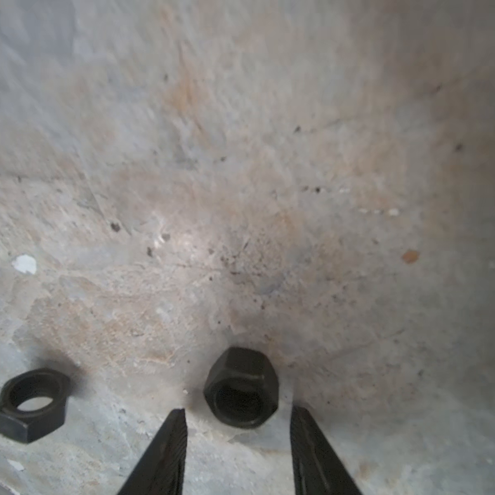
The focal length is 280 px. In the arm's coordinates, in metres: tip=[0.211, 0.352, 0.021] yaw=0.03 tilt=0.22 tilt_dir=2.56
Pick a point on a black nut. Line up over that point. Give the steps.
Black nut: pixel (250, 380)
Where the gripper would land: (239, 406)
Error right in the image ≈ 0.006 m
Error up in the image ≈ 0.023 m
Image right, in the arm's axes = (cos(yaw), sin(yaw)) = (cos(0.03), sin(0.03)) = (1.000, 0.030)
Image up, in the arm's axes = (-sin(yaw), cos(yaw)) = (-0.030, 1.000)
Move = error right × image right + error up × image up = 0.006 × (1.000, 0.030) + 0.023 × (-0.030, 1.000) = (0.005, 0.023) m
Goal = tip + move = (0.211, 0.352) + (0.005, 0.023) = (0.216, 0.375) m
Length of the move = √(0.005² + 0.023²) = 0.024 m
Already lined up (within 0.02 m)? 0.024 ≥ 0.02, so no
